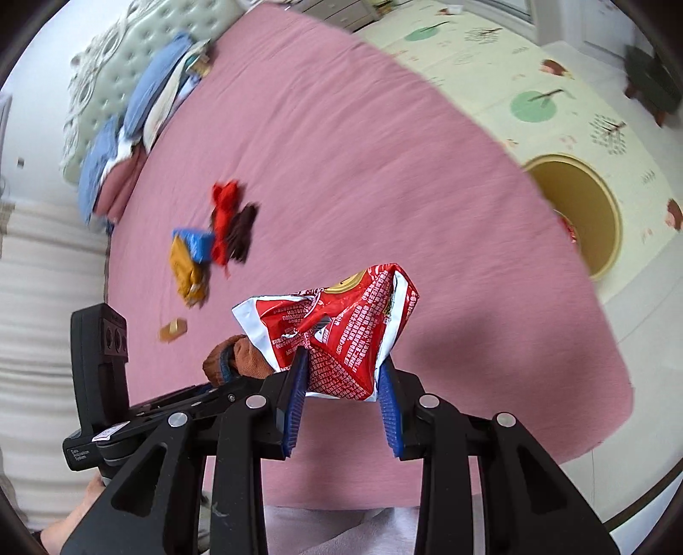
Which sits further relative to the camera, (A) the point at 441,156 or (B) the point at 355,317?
(A) the point at 441,156

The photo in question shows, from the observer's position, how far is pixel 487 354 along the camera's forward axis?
20.5cm

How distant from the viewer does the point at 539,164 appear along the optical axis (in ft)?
1.243

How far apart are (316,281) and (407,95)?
28.7 centimetres

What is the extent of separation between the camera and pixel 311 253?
32.4 cm

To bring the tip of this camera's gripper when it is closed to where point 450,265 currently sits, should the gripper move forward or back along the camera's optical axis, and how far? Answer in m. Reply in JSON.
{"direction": "forward", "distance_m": 0.108}

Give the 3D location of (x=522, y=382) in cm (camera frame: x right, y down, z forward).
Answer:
(16.2, 8.5, 18.1)

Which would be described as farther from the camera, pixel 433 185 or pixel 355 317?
pixel 433 185

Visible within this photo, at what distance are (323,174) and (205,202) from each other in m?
0.326

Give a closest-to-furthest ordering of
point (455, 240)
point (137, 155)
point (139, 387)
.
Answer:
point (455, 240) < point (139, 387) < point (137, 155)

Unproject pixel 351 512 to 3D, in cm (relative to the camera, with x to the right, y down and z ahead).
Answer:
(1.4, 28.8, 24.3)

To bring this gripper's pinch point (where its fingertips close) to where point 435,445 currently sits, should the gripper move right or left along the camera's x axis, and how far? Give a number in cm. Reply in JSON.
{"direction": "right", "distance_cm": 2.4}

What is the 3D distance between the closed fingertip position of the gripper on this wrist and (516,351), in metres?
0.168

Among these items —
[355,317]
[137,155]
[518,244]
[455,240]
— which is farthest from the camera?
[137,155]

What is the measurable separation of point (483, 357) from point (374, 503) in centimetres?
21.3

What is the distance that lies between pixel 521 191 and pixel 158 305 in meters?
0.794

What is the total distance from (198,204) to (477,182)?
55.6 centimetres

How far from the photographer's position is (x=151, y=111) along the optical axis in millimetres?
882

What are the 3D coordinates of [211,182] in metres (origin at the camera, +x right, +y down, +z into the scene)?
(-0.286, -0.232, 0.503)

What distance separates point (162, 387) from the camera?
550 millimetres

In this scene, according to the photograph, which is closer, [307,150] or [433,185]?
[433,185]

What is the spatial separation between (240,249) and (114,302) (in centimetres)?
122.0

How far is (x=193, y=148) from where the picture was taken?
0.624 m

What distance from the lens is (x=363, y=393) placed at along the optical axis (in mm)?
107

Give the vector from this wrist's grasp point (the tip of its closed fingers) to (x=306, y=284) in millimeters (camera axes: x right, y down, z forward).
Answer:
(-43, -39, 193)

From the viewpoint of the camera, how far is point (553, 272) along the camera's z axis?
182 mm

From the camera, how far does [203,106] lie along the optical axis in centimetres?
68.1
